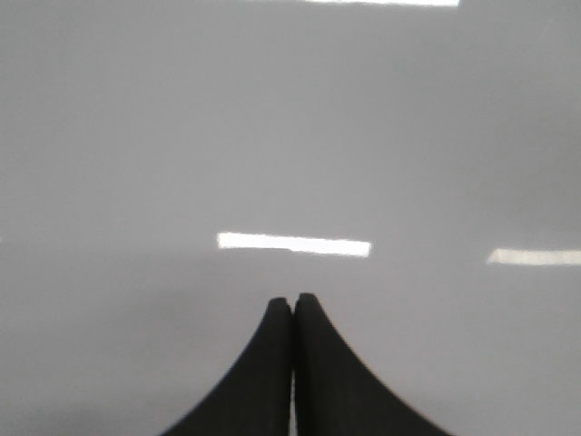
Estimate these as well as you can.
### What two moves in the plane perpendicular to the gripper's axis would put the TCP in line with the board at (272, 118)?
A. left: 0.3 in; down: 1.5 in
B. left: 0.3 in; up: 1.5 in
B. left: 0.3 in; up: 1.5 in

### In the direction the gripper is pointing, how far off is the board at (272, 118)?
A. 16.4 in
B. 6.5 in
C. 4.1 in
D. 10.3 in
C. 4.1 in

